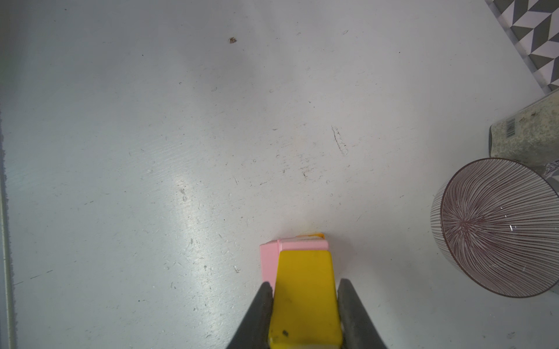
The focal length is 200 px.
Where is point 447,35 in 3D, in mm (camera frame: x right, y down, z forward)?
(216, -209, 288)

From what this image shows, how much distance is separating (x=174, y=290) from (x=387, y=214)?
10.16 inches

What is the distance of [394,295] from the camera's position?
8.44 inches

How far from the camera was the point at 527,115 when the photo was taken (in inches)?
7.94

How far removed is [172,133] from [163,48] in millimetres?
133

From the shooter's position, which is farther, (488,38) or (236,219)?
(488,38)

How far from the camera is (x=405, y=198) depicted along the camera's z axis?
9.29 inches

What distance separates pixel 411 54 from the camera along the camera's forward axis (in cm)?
28.1

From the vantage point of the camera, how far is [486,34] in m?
0.288

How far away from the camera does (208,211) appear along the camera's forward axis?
235 mm

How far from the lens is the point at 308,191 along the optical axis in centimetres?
23.9

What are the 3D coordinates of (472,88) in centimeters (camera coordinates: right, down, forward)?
(23.5, -12.5, 26.8)

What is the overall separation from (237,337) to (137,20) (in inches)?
17.07

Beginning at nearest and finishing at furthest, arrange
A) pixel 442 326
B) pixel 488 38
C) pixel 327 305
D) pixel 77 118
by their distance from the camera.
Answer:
pixel 327 305 → pixel 442 326 → pixel 77 118 → pixel 488 38

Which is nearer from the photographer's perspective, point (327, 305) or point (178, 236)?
point (327, 305)

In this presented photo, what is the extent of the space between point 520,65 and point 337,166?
303mm

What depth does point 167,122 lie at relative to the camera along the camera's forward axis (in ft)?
0.856

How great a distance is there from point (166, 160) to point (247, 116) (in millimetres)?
119

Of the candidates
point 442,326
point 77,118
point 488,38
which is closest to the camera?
point 442,326

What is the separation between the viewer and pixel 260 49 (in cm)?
28.5

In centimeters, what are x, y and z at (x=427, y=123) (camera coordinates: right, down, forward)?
(16.6, -7.6, 25.7)

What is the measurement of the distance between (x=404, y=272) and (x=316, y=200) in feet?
0.402

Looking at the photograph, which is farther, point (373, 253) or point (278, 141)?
point (278, 141)
